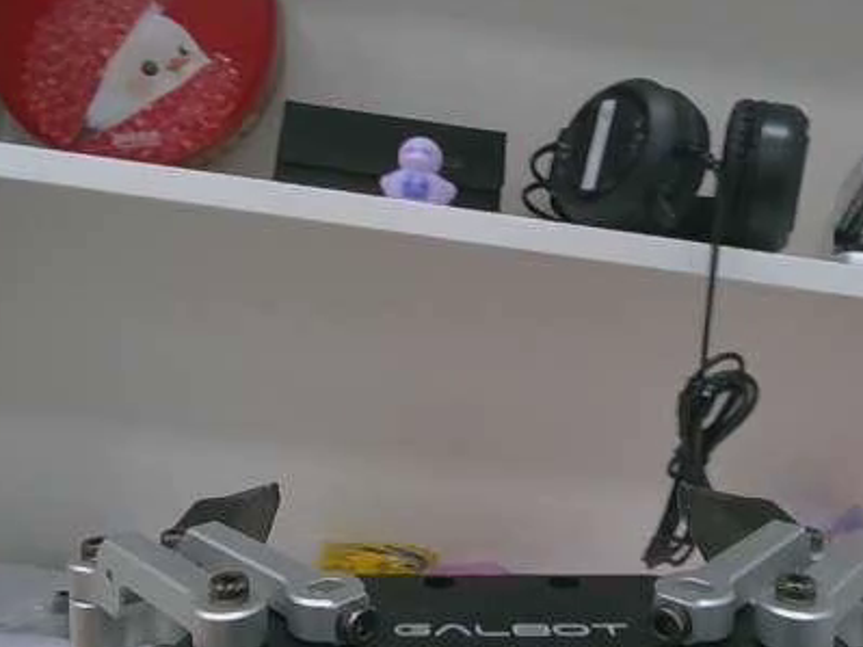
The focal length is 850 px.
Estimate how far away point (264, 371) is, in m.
0.68
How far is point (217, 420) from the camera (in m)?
0.68
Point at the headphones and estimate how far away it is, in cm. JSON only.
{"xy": [630, 161], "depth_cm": 48.4}
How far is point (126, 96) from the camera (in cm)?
58.5
